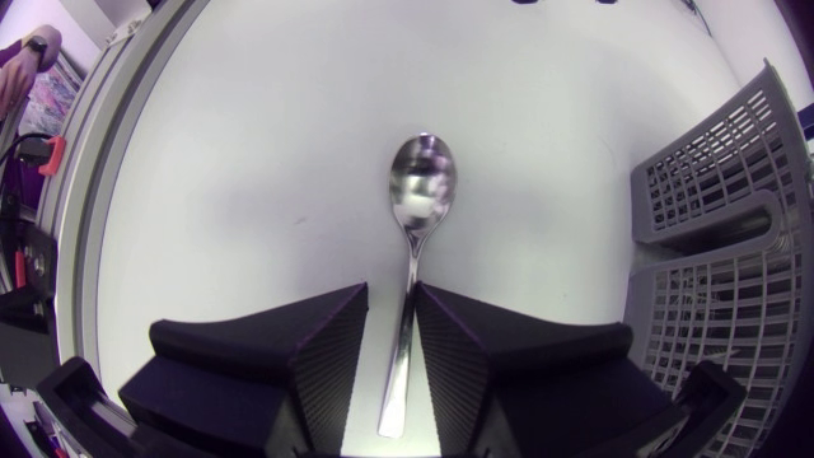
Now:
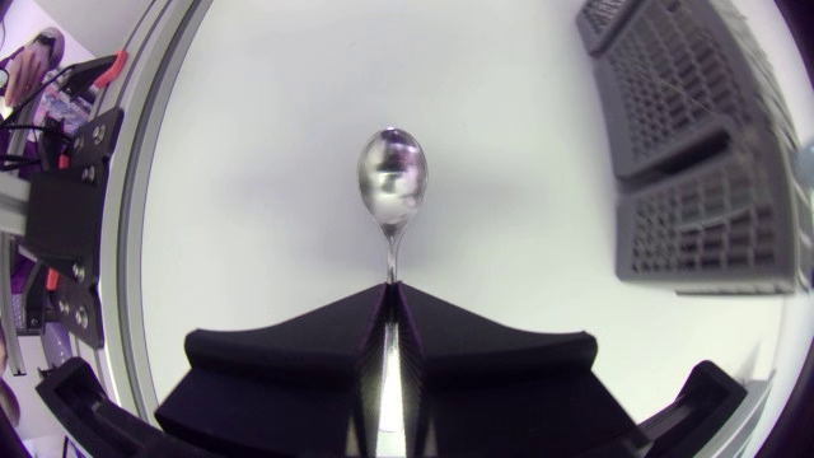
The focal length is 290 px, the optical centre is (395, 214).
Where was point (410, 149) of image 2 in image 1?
moved
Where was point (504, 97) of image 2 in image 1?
hidden
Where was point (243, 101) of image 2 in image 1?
[171, 268]
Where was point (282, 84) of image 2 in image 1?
[211, 263]
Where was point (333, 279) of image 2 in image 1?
out of view
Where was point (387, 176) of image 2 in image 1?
moved
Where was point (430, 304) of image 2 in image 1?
on the gripper
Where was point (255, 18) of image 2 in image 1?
[194, 117]
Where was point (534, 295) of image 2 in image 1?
out of view
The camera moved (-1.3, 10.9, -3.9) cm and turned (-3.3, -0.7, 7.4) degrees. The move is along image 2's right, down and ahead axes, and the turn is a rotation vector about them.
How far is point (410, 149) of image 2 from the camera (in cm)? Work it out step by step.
Same point in image 1: it moved, so can't triangulate
Estimated depth ≈ 10.6 cm
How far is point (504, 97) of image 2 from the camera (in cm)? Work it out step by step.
Same point in image 1: hidden, so can't triangulate
Estimated depth ≈ 15.2 cm
